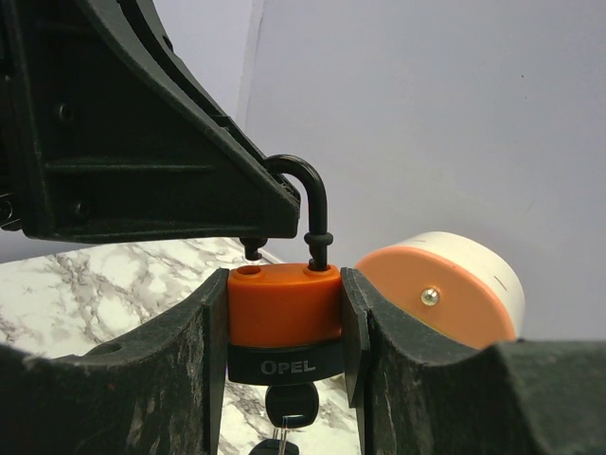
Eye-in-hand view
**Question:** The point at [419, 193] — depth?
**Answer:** Looks like 66.5 centimeters.

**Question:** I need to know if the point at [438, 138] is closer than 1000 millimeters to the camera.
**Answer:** Yes.

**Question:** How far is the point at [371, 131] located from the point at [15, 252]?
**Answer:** Straight line: 65.6 centimeters.

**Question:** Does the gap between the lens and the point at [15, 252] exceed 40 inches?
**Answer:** No.

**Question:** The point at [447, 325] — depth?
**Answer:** Looks like 43.7 centimeters.

